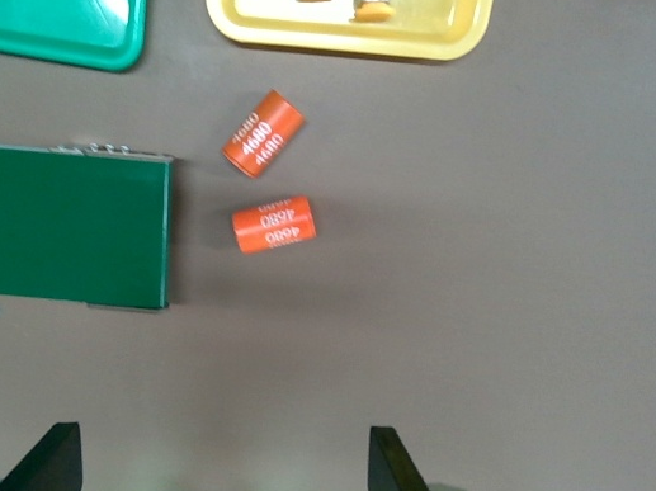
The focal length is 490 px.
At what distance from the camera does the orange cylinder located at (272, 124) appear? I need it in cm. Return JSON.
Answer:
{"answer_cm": 47.9}
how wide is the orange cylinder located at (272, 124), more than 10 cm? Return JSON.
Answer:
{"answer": false}
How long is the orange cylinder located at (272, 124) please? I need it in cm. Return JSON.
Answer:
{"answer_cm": 7.9}
